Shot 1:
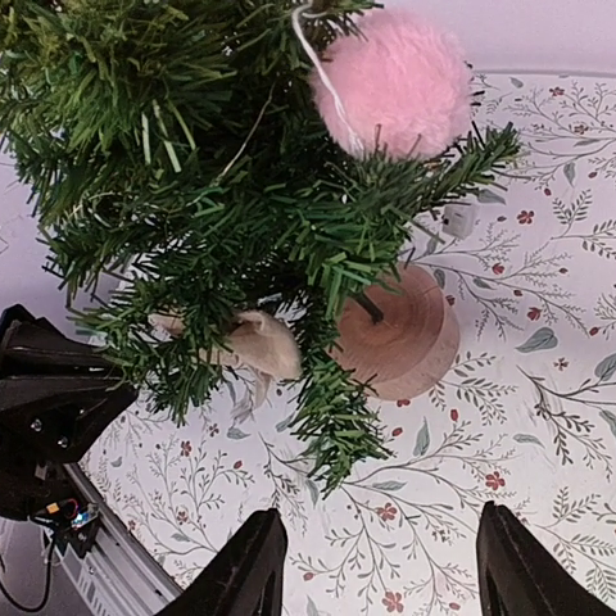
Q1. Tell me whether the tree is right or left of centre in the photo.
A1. left

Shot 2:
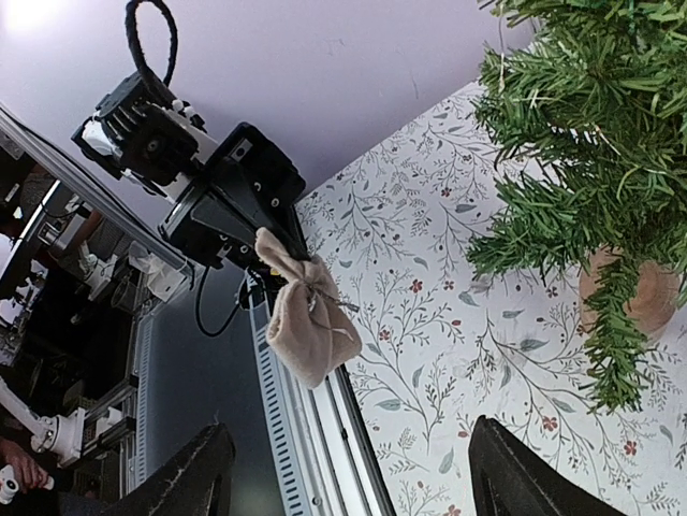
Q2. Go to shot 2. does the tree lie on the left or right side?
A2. right

